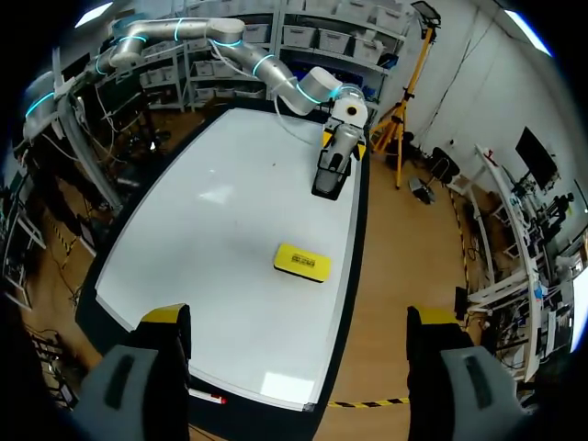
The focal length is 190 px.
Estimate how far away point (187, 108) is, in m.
2.114
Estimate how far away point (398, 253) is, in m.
1.371
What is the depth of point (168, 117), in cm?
203.3
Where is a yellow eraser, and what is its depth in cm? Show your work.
Position in the image: (295, 261)
Edge pixels: (276, 254), (329, 271)
Size in the image = √((329 - 276)² + (271 - 254)²) = 56 px
Real size ≈ 11.1 cm
Distance = focal length · real size / size in the image = 190 · 11.1 / 56 = 37.7 cm
